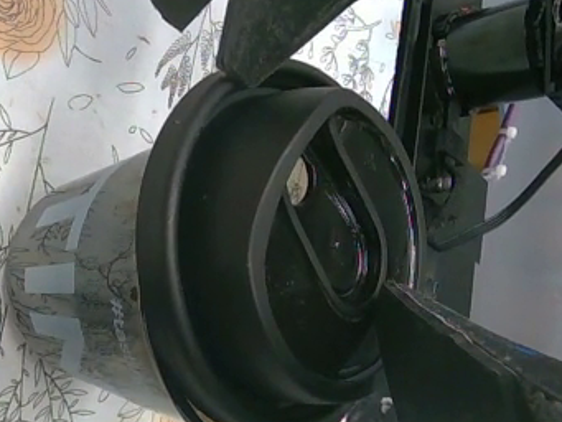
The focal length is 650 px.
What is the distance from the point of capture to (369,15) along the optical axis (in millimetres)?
386

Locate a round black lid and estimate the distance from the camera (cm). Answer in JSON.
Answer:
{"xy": [281, 253], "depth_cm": 13.6}

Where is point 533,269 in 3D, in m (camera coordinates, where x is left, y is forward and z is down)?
(-0.208, 0.568, 0.049)

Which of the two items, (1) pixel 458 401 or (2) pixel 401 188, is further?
(2) pixel 401 188

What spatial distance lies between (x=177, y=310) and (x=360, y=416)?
0.851 feet

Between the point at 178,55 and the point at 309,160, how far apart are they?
0.449 feet

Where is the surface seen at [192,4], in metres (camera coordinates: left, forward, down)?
(0.021, 0.148, -0.048)

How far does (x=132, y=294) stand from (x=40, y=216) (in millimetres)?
70

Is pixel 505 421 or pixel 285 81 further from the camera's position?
pixel 285 81

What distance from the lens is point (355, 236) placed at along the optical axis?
0.512ft

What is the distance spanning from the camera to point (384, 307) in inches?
5.80

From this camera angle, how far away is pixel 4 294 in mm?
198

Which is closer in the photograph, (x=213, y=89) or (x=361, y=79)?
(x=213, y=89)

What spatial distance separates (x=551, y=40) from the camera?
395 millimetres

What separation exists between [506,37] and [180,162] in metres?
0.332

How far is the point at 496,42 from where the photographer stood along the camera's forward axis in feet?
1.345

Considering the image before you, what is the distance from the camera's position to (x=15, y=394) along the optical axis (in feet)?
0.652

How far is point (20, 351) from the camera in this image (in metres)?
0.201
